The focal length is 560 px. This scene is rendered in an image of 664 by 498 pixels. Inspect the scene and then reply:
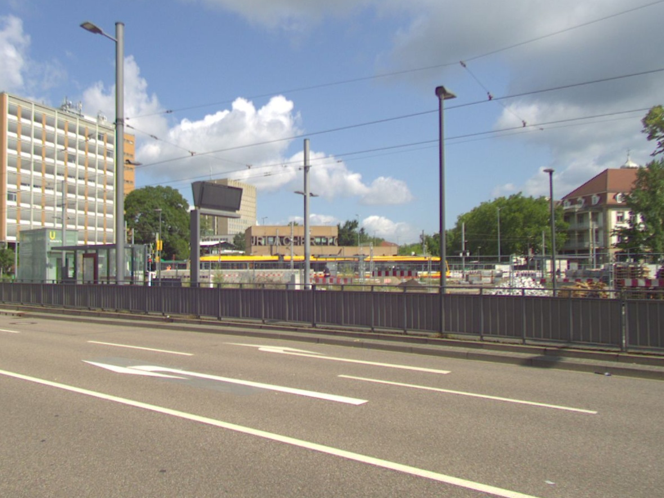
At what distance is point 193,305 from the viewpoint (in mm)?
14320

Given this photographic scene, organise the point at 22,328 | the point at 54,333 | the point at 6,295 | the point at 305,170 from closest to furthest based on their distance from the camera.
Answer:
the point at 54,333 < the point at 22,328 < the point at 6,295 < the point at 305,170

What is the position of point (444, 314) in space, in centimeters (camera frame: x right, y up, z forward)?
(202, -118, 1086)

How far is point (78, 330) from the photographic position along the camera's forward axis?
13.0m

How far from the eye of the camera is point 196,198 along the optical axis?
14614 millimetres

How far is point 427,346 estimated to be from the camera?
10.4 meters

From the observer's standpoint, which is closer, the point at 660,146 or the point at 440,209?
the point at 440,209

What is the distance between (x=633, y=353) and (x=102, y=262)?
101ft

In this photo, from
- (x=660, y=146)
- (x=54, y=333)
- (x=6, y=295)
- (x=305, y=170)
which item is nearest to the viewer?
(x=54, y=333)

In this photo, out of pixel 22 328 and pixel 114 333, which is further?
pixel 22 328

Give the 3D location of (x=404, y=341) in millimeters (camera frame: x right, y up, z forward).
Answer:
(1305, -1680, 10815)

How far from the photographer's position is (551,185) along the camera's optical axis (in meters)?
20.1

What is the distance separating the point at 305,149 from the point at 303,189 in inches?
68.2

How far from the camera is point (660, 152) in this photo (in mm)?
59300

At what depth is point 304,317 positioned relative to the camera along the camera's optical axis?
12.4m

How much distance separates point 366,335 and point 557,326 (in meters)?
3.41

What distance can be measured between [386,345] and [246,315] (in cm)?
399

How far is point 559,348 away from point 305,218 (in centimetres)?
1645

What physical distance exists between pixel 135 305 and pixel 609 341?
37.9 ft

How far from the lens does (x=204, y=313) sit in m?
14.1

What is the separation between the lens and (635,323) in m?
9.33

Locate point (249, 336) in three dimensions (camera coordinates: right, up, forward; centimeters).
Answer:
(-182, -187, 1220)

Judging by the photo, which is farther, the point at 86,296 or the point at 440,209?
the point at 86,296
